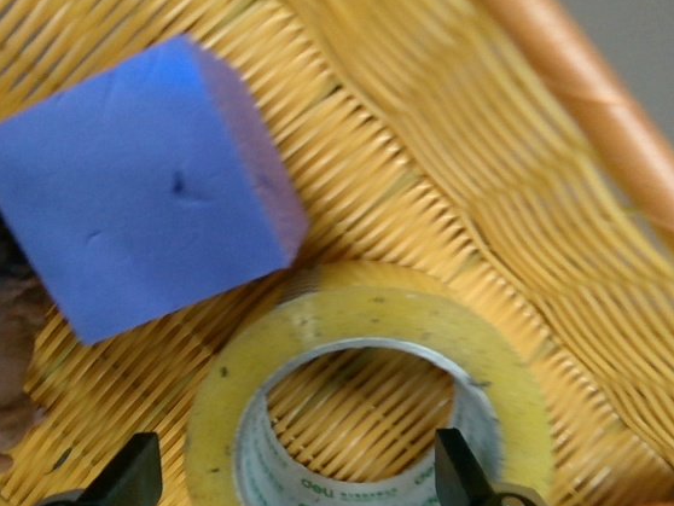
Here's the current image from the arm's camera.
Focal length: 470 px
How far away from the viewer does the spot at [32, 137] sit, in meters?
The spot at [32, 137] sits about 0.108 m away.

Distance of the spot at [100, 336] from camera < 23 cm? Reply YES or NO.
YES

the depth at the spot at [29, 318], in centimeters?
Close to 14.2 cm.

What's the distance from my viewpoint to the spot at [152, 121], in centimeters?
10.8 cm from the camera.

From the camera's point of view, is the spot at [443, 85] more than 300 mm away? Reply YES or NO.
NO

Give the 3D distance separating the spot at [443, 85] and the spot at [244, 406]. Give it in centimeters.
It's about 10.6 cm.

